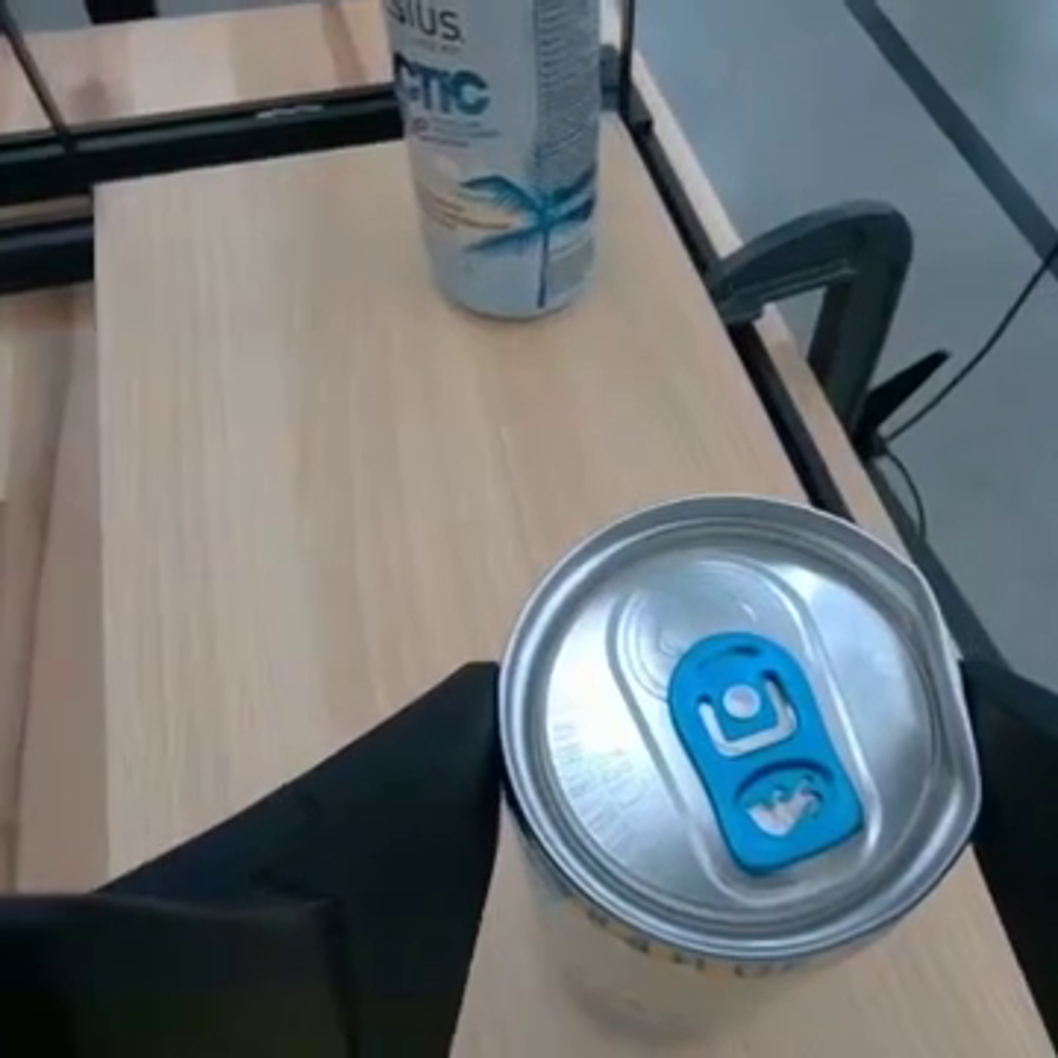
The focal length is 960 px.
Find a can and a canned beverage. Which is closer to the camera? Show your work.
Can: at (498, 57), depth ≈ 23.4 cm
Canned beverage: at (739, 750), depth ≈ 9.6 cm
Comparison: 9.6 < 23.4
Closer to the camera: canned beverage
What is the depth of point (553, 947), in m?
0.212
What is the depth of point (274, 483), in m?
0.275
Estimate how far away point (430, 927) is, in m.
0.078
